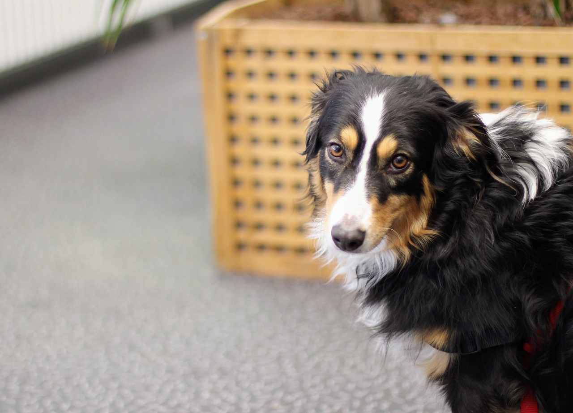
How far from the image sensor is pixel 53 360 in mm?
2100

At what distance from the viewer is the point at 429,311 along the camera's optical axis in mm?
1414

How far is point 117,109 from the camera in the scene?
4484mm

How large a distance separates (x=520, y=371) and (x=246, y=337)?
1.12 m

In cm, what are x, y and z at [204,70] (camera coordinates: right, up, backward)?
(-33, 54, -235)

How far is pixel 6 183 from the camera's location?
336 cm

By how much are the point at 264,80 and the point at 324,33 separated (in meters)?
0.31

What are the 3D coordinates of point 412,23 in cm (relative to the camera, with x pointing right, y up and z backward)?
(55, 80, -258)

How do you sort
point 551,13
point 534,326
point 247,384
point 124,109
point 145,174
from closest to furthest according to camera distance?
point 534,326 < point 247,384 < point 551,13 < point 145,174 < point 124,109

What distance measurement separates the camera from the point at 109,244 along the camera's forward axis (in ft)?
9.34

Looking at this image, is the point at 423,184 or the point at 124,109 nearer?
the point at 423,184

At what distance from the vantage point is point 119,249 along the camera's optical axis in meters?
2.81

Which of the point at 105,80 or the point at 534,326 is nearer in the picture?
the point at 534,326

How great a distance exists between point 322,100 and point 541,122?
22.3 inches

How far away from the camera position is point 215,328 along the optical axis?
2.29 m

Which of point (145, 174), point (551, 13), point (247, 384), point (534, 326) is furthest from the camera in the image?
point (145, 174)

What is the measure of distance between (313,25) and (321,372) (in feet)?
4.26

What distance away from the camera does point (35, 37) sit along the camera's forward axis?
4.93m

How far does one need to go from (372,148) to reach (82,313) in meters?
1.51

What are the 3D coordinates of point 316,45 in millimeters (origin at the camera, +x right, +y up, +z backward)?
(114, 618, -2254)

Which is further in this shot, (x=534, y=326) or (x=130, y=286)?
(x=130, y=286)

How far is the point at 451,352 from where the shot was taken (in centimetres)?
139

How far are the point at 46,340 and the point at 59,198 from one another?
3.99 feet
